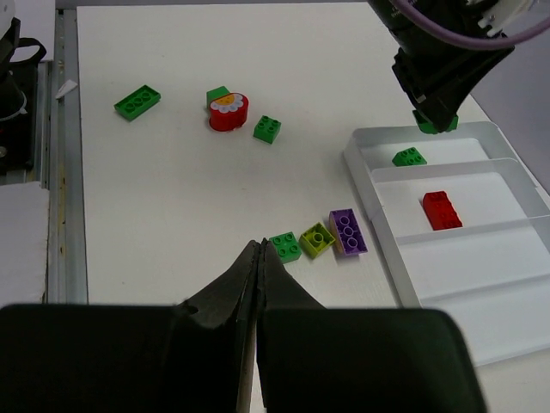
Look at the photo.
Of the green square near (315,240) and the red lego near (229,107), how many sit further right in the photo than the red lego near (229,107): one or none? one
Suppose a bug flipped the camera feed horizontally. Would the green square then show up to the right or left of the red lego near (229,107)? left
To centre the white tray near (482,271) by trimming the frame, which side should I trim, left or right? left
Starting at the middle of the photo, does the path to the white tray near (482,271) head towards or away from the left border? away from
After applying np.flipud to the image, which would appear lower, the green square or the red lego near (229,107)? the red lego
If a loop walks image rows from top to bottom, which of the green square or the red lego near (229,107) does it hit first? the red lego
